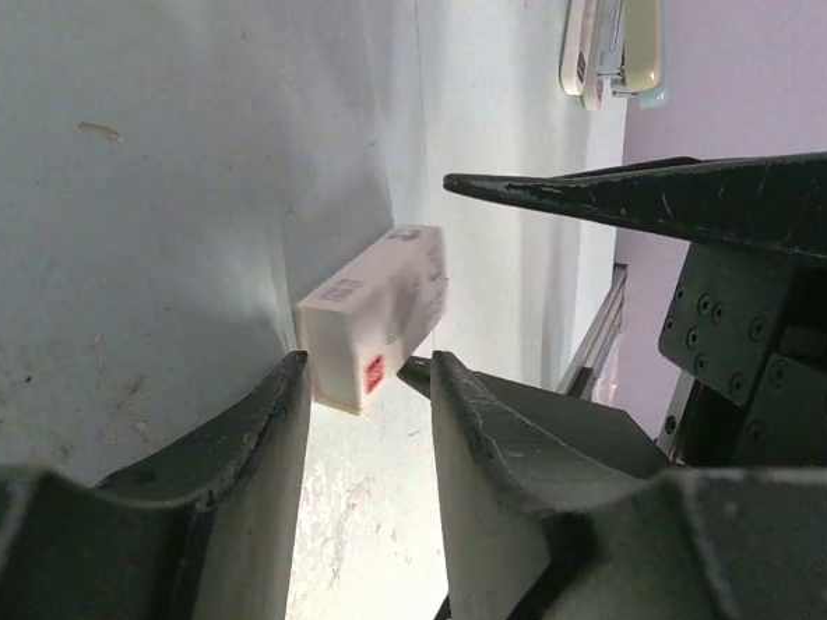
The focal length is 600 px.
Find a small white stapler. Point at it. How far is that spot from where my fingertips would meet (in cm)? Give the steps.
Where the fingertips would meet: pixel (368, 362), depth ~ 14.9 cm
Small white stapler: pixel (611, 62), depth ~ 33.0 cm
Ahead = object depth - fingertip depth = 33.0 - 14.9 = 18.1 cm
Right of the fingertips ~ 13.1 cm
Down from the fingertips ~ -14.4 cm
Distance = sqrt(ahead**2 + right**2 + down**2) = sqrt(18.1**2 + 13.1**2 + (-14.4)**2) = 26.6 cm
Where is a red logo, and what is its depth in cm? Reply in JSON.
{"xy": [376, 365], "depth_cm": 15.7}
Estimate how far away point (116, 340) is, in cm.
10.6
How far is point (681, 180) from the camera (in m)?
0.130
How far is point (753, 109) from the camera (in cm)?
57.1
